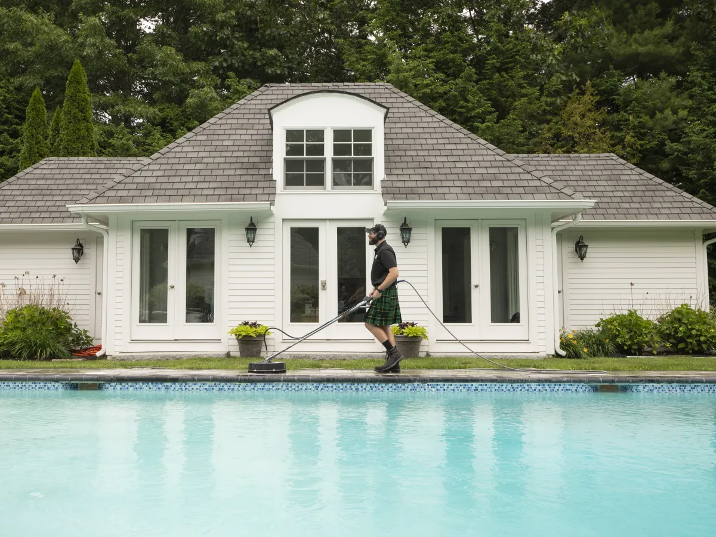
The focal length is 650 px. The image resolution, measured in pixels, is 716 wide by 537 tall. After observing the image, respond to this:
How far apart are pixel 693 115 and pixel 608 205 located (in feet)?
26.6

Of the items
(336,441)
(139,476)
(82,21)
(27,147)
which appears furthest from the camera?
(82,21)

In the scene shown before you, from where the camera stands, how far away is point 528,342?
386 inches

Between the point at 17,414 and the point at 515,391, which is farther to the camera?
the point at 515,391

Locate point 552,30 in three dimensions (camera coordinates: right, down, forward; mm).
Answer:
(6483, -7929, 22007)

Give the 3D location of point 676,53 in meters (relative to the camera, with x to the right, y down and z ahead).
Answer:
(8.93, -6.03, 18.68)

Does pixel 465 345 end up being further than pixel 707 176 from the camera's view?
No

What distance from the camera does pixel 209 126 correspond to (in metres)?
11.2

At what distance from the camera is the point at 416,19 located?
21.2 metres

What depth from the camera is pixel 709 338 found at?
33.9ft

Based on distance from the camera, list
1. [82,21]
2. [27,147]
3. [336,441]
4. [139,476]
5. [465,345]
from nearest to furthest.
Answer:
[139,476] → [336,441] → [465,345] → [27,147] → [82,21]

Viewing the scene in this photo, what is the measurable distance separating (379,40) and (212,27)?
538 cm

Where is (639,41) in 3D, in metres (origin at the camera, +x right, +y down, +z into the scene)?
(8.02, -6.48, 18.94)

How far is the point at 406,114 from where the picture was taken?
1151 centimetres

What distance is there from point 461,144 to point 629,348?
4.21 m

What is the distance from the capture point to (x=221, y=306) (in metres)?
9.79

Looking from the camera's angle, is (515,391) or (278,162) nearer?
(515,391)

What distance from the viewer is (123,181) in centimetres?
991

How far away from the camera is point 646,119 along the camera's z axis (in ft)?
57.6

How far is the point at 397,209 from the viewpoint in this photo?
9.59 meters

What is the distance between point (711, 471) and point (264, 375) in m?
4.44

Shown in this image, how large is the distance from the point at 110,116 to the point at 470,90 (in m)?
10.7

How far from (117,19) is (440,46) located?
1014cm
